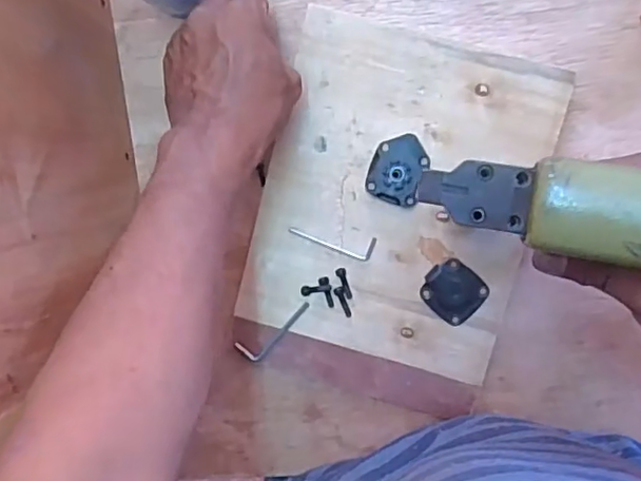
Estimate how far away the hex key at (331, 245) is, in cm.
48.8
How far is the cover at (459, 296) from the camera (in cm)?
48.4
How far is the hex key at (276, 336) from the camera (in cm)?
50.3
